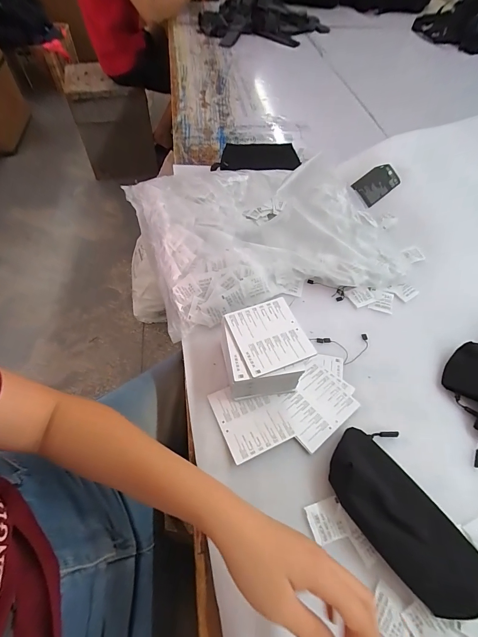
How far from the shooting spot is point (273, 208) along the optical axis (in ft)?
2.067

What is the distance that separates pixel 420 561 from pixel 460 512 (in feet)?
0.319

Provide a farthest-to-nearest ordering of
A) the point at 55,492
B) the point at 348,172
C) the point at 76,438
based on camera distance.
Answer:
the point at 348,172, the point at 55,492, the point at 76,438

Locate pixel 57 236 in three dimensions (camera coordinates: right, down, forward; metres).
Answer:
(-1.076, -0.488, 1.827)

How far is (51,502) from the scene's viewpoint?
31.8 cm

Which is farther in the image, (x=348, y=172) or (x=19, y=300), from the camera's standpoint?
(x=19, y=300)

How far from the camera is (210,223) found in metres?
0.541

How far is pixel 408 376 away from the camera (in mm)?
465

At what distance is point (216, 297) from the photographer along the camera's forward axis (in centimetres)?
48.0

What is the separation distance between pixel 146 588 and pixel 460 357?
52.4 centimetres

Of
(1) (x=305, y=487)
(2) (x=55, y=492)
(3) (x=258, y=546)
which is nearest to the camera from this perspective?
(3) (x=258, y=546)

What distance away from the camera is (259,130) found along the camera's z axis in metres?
0.911

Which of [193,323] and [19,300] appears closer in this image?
[193,323]

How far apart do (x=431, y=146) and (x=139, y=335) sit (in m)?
1.191

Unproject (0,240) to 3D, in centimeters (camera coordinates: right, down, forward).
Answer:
(-144.2, -47.2, 186.2)

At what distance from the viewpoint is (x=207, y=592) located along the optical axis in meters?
0.321

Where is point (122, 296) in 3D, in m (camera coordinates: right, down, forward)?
(-0.549, -0.104, 1.448)

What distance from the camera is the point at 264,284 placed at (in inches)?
19.53

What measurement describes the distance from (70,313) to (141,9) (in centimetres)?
140.7

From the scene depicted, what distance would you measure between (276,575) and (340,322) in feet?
1.207

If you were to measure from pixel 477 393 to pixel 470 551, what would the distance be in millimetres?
206

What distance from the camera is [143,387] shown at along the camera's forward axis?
500 mm

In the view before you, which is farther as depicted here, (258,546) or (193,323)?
(193,323)
